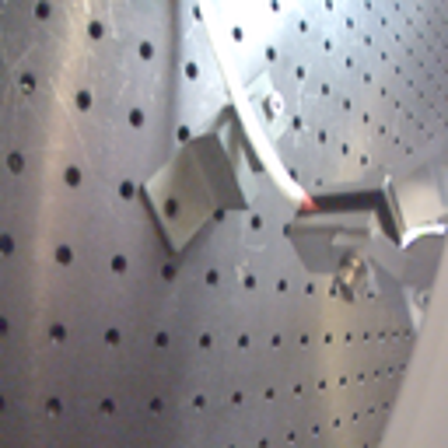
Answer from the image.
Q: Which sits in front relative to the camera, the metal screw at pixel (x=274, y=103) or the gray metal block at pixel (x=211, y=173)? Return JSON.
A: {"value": "gray metal block"}
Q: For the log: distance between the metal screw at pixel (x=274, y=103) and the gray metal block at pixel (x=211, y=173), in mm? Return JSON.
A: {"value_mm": 55}
